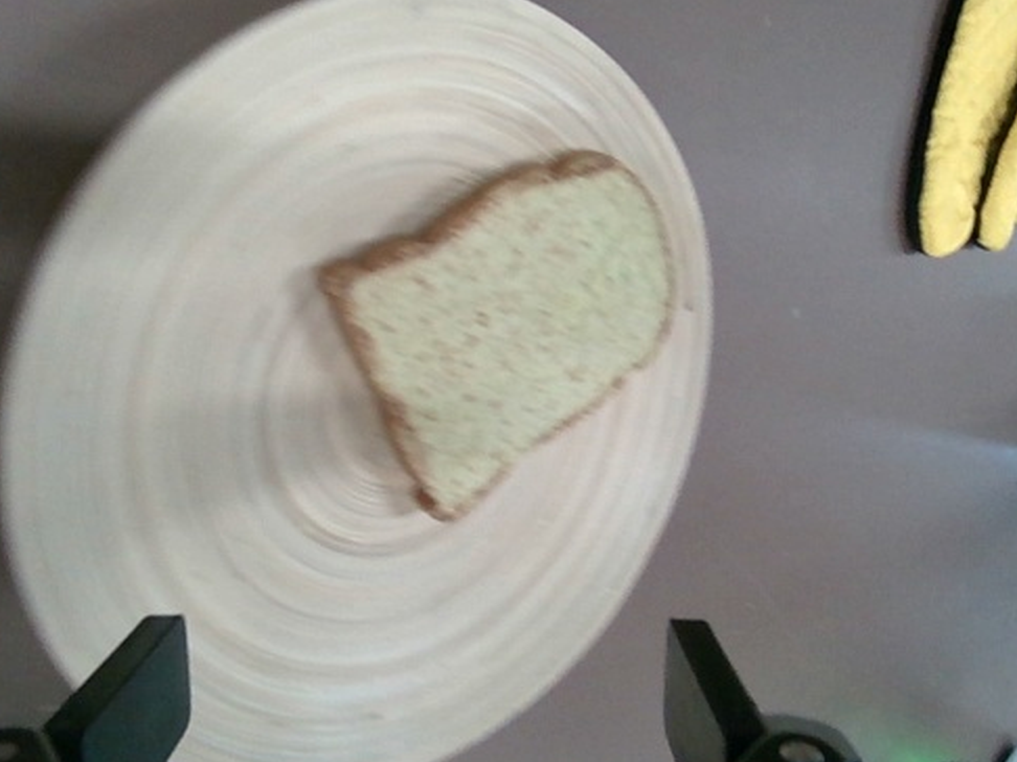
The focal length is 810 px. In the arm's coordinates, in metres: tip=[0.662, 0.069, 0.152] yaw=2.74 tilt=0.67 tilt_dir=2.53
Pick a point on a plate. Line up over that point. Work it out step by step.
Plate: pixel (199, 467)
Spot straight below the gripper: (193, 481)
Offset right in the image ≈ 0.003 m
Offset up in the image ≈ 0.004 m
Image right, in the arm's axes = (cos(yaw), sin(yaw)) = (cos(2.74), sin(2.74)) = (-0.920, 0.391)
Image up, in the arm's axes = (-sin(yaw), cos(yaw)) = (-0.391, -0.920)
Move = offset right · image right + offset up · image up = 0.003 · (-0.920, 0.391) + 0.004 · (-0.391, -0.920) = (-0.004, -0.003) m
New position = tip + move = (0.662, 0.069) + (-0.004, -0.003) = (0.658, 0.066) m
Length of the move = √((-0.004)² + (-0.003)²) = 0.005 m
Lined up before moving (within 0.02 m)? 0.005 < 0.02, so yes
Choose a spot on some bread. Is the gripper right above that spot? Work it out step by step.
Bread: pixel (492, 325)
Spot straight below the gripper: (193, 481)
Offset right in the image ≈ 0.115 m
Offset up in the image ≈ 0.041 m
Image right, in the arm's axes = (cos(yaw), sin(yaw)) = (cos(2.74), sin(2.74)) = (-0.920, 0.391)
Image up, in the arm's axes = (-sin(yaw), cos(yaw)) = (-0.391, -0.920)
Move = offset right · image right + offset up · image up = 0.115 · (-0.920, 0.391) + 0.041 · (-0.391, -0.920) = (-0.122, 0.007) m
New position = tip + move = (0.662, 0.069) + (-0.122, 0.007) = (0.540, 0.076) m
Length of the move = √((-0.122)² + 0.007²) = 0.122 m
Lined up (within 0.02 m)? 0.122 ≥ 0.02, so no
